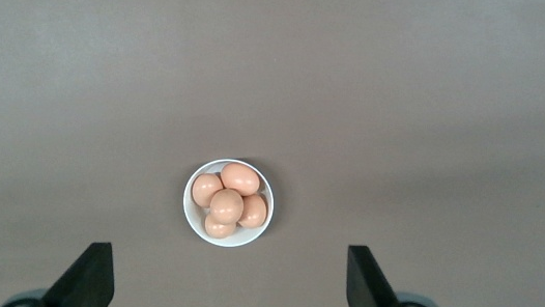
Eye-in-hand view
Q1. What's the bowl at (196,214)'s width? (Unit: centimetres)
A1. 12.1

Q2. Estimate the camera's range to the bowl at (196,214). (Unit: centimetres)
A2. 54.9

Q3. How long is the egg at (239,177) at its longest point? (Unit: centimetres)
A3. 5.4

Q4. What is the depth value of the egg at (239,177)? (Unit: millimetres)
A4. 528

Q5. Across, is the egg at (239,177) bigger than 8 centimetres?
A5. no

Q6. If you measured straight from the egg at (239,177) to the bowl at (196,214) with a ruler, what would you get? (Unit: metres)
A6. 0.084

